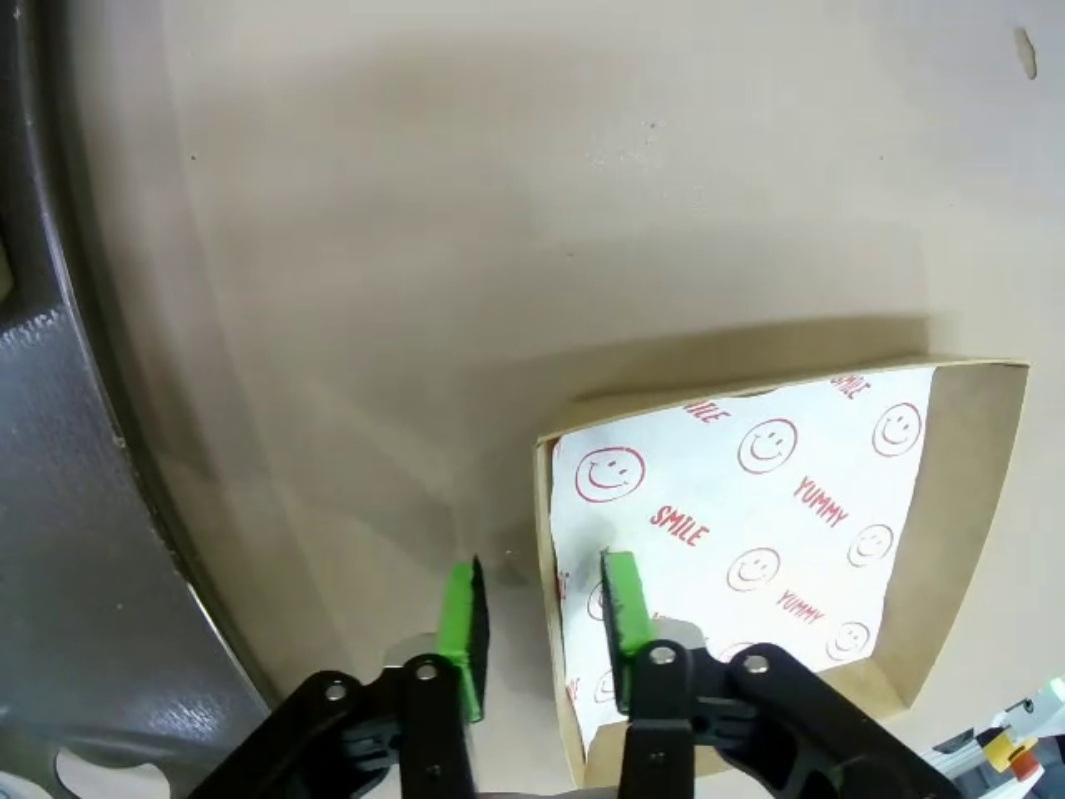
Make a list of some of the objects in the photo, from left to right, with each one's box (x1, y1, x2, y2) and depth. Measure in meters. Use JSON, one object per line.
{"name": "cardboard box", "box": [534, 356, 1028, 787], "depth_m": 0.139}
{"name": "white smiley-print paper", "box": [551, 368, 934, 747], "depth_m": 0.166}

